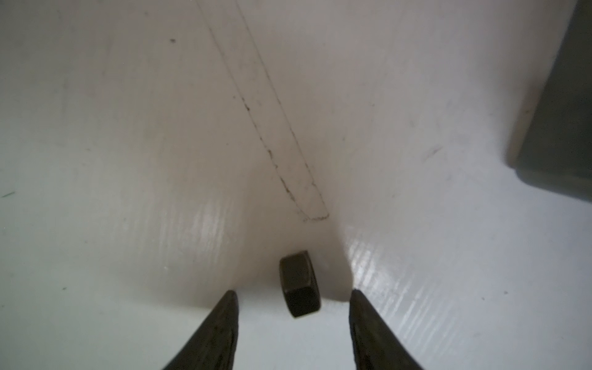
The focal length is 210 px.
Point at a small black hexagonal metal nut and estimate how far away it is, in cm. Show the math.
Position in the image: (297, 273)
Edge pixels: (282, 288), (315, 280)
Apparent size = sqrt((315 - 282)^2 + (288 - 280)^2) = 34 px
Actual size ≈ 1.3 cm
Depth = focal length * actual size / apparent size = 210 * 1.3 / 34 = 8.0 cm
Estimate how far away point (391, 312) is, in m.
0.10
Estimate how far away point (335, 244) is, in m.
0.09
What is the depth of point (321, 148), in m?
0.08
